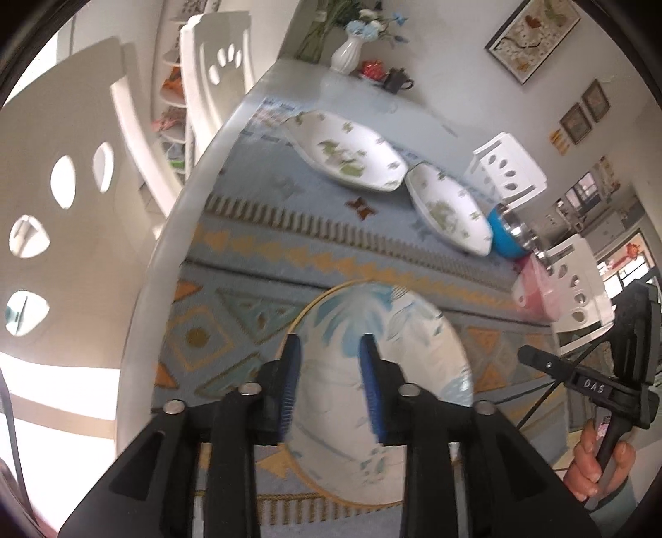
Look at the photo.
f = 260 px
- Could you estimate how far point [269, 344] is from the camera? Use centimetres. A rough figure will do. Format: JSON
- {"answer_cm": 20}
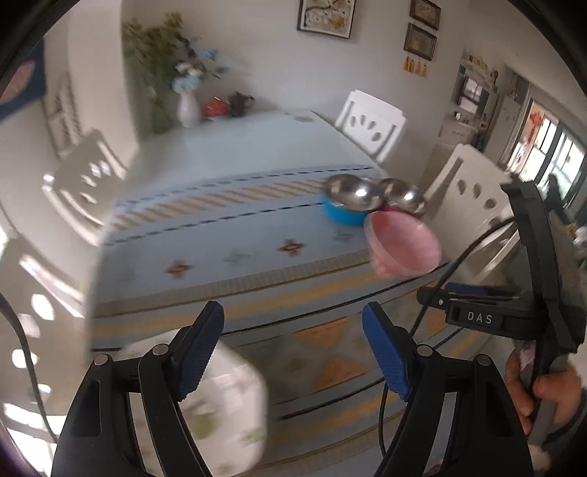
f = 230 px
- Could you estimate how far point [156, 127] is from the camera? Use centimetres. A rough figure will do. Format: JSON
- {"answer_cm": 72}
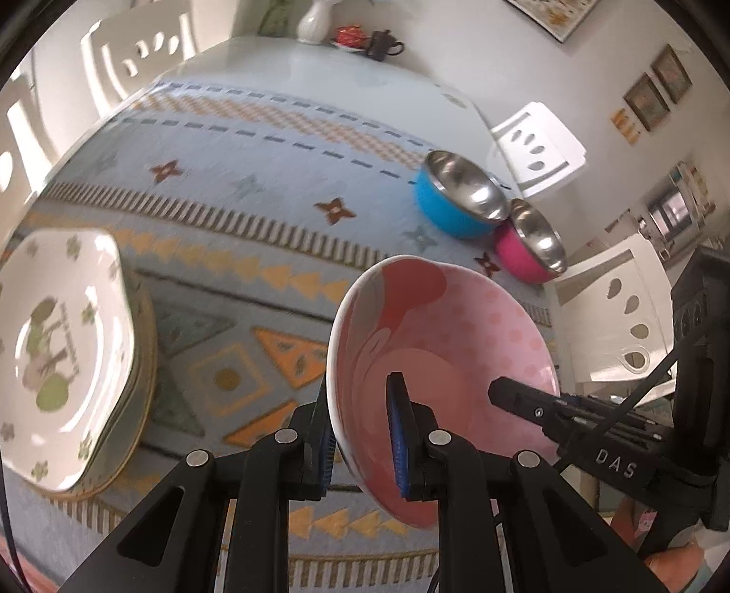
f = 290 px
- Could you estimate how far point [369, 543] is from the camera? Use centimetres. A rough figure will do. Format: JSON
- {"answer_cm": 16}
